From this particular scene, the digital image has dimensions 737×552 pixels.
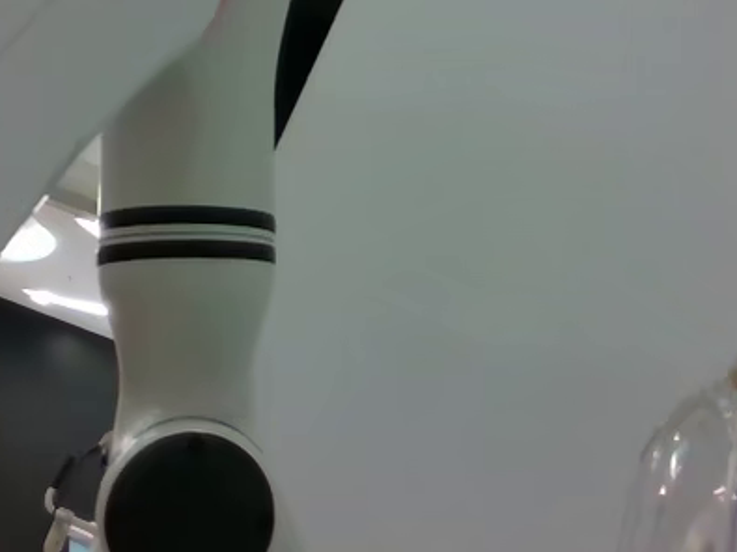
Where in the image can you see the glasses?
(689, 549)

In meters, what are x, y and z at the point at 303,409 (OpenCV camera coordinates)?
(-0.046, 0.093, 0.796)

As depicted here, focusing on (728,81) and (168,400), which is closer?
(168,400)

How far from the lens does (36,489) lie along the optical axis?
503.7 cm

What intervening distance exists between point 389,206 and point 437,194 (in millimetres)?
37

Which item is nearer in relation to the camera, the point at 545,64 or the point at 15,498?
the point at 545,64

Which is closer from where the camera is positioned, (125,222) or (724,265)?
(125,222)

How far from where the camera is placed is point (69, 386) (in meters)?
5.17

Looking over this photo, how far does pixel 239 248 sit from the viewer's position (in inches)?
16.08

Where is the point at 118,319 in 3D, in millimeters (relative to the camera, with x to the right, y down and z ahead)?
(-89, 16, 405)

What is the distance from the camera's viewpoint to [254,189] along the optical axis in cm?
41.9

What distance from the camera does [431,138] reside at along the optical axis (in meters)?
0.85

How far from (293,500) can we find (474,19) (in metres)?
0.40

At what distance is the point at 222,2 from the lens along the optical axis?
407 mm

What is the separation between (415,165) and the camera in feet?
2.77

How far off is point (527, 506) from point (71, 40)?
1.867 ft

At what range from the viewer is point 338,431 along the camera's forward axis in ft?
2.59

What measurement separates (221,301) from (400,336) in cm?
40.9
